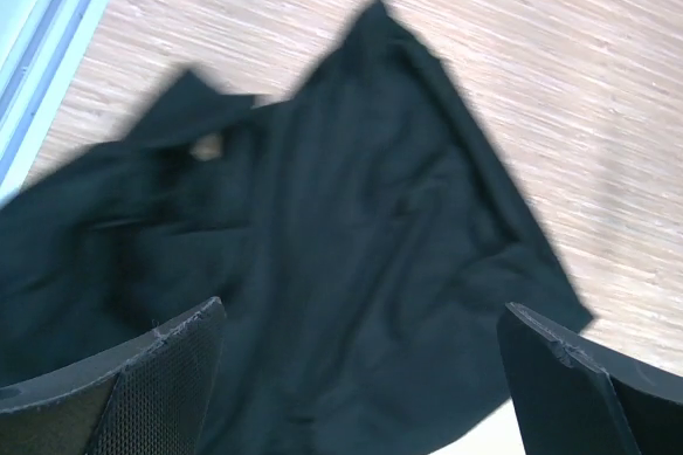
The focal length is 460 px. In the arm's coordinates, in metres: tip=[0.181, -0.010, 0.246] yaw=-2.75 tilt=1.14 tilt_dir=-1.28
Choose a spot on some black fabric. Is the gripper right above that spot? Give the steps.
Black fabric: at (363, 234)
Spot straight below the gripper: (303, 350)
Error right in the picture ≈ 0.048 m
Error up in the picture ≈ 0.100 m
Picture right, in the arm's axes = (cos(yaw), sin(yaw)) = (cos(-2.75), sin(-2.75)) = (-0.924, -0.382)
Picture up, in the arm's axes = (-sin(yaw), cos(yaw)) = (0.382, -0.924)
Move = error right * picture right + error up * picture up = 0.048 * (-0.924, -0.382) + 0.100 * (0.382, -0.924) = (-0.006, -0.111) m
Target = tip + move = (0.181, -0.010) + (-0.006, -0.111) = (0.175, -0.121) m
Length of the move = sqrt((-0.006)^2 + (-0.111)^2) = 0.111 m
Lined up (within 0.02 m)? 0.111 >= 0.02, so no
